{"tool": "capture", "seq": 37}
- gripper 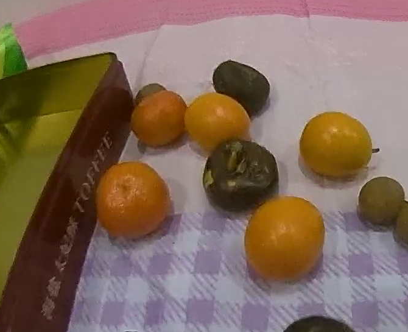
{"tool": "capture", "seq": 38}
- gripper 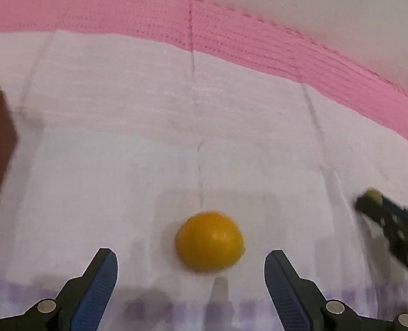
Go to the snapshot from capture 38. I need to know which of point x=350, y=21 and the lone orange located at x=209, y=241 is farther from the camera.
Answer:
Point x=350, y=21 lies farther out.
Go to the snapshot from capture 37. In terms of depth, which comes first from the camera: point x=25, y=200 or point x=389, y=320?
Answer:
Pretty sure it's point x=389, y=320.
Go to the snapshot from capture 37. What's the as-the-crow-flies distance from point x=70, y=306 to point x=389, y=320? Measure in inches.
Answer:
6.7 in or so.
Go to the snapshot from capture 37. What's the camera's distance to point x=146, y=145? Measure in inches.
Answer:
It's 10.5 in away.
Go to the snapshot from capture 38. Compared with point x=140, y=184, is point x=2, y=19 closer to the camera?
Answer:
No
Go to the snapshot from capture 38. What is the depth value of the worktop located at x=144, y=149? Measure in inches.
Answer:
That's 7.8 in.
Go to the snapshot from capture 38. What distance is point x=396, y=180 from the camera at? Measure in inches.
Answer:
It's 11.8 in away.
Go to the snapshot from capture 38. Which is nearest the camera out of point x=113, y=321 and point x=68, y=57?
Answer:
Pretty sure it's point x=113, y=321.
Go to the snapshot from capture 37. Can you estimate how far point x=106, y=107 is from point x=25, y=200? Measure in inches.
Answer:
3.6 in or so.
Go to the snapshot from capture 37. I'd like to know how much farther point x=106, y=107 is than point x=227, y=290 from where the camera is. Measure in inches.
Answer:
It's 2.8 in farther away.
